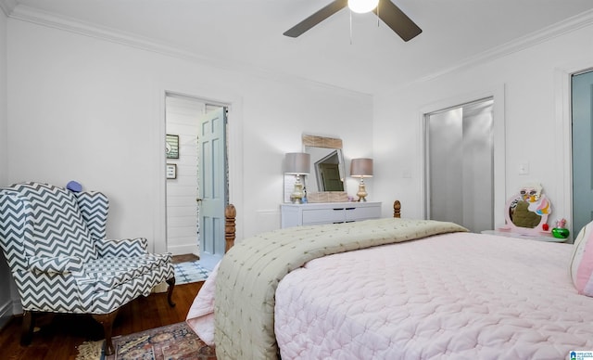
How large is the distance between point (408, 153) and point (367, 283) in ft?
11.2

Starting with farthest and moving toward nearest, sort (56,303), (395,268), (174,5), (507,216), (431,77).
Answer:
(431,77) > (507,216) > (174,5) > (56,303) > (395,268)

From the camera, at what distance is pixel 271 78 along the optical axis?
12.2ft

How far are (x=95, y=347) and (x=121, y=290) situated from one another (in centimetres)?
35

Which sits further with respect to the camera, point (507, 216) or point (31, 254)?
point (507, 216)

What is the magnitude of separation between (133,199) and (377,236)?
7.59 feet

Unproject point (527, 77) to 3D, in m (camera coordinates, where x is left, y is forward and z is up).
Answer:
(-2.19, 2.94, 0.97)

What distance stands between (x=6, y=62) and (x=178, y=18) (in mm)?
1341

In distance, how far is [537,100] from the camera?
286 centimetres

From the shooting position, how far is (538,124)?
9.34 feet

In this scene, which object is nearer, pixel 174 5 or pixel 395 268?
pixel 395 268

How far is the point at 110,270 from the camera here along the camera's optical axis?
2.06 metres

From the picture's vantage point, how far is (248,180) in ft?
11.6

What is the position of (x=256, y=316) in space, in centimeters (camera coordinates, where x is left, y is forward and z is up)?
(15, 116, -51)

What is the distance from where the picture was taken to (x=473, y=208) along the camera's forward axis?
4.79m

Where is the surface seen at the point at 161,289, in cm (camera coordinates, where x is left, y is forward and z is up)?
(129, 296, -105)

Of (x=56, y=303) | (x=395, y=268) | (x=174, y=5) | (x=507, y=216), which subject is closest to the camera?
(x=395, y=268)

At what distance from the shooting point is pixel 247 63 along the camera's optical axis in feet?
11.3

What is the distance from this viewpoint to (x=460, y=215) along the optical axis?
191 inches

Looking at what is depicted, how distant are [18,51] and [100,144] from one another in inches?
34.7

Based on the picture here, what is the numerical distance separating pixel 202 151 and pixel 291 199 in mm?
1398

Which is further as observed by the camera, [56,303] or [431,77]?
[431,77]

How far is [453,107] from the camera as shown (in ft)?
11.9
